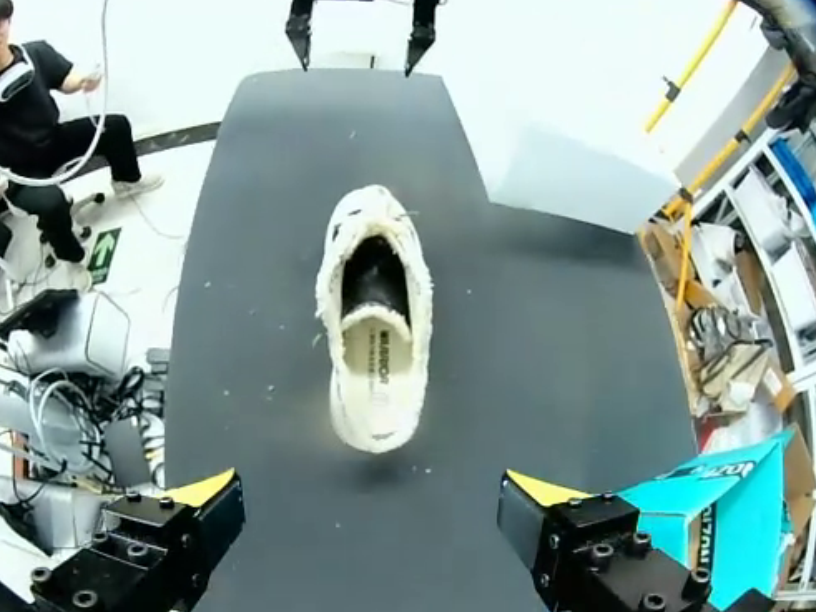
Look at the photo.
> Along the camera's axes, how far is it from the shoe at (374, 278) to the tongue at (366, 311) in each of left/right, up/down and forward/back?
Left 0.6 centimeters, then down 3.2 centimeters, then back 2.6 centimeters.
> Is the shoe narrow enough to fit in a gripper that opens to 20 centimeters? Yes or no?
Yes.
